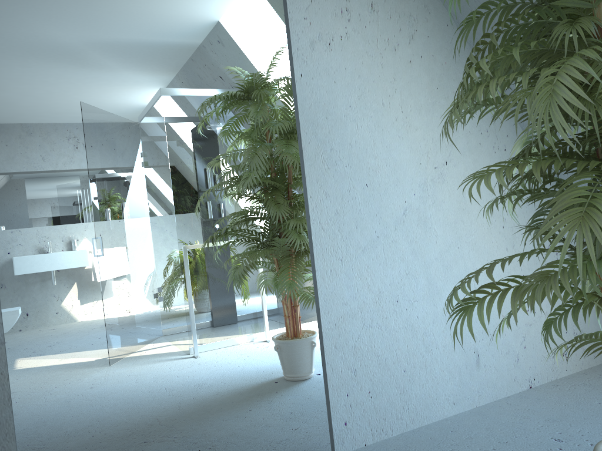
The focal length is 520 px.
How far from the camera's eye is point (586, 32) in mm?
1364

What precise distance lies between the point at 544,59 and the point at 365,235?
1.06 meters

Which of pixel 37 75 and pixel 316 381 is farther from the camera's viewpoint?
pixel 316 381

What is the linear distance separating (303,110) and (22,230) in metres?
1.11

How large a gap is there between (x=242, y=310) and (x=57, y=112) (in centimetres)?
93

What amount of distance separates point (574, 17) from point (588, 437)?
1557mm

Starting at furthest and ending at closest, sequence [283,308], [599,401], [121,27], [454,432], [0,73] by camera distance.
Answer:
[599,401] → [454,432] → [283,308] → [121,27] → [0,73]

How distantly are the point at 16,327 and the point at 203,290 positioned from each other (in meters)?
0.60

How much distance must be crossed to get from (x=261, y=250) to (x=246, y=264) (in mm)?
82

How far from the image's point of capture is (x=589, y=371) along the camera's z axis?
2763mm

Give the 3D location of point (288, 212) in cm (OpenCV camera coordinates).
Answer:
(-5, -5, 206)

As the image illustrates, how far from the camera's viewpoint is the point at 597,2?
1293 mm

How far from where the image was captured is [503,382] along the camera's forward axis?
2.53 metres

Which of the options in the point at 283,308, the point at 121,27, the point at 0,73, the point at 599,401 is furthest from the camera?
the point at 599,401

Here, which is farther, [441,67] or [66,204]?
[441,67]

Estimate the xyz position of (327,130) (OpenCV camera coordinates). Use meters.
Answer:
(0.11, -0.39, 2.14)

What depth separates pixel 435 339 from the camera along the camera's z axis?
2.35 m

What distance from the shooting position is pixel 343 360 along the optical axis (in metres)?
2.13

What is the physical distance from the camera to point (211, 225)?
1920 millimetres

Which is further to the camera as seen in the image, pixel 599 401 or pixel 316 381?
pixel 599 401

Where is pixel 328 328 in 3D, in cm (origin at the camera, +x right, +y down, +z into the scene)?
(11, 42, 211)

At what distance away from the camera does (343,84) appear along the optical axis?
2185 mm

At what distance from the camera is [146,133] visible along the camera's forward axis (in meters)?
1.83
